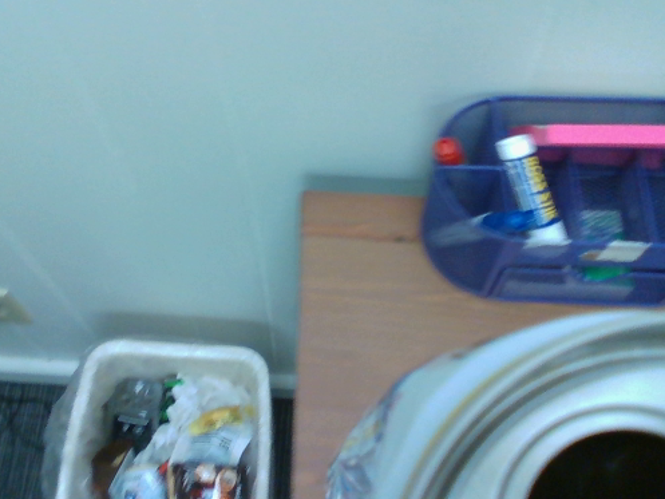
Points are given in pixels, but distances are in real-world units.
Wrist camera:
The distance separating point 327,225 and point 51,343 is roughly 723 mm.
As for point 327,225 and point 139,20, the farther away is point 327,225.
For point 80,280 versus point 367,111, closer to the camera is point 367,111.
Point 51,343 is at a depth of 1202 mm.
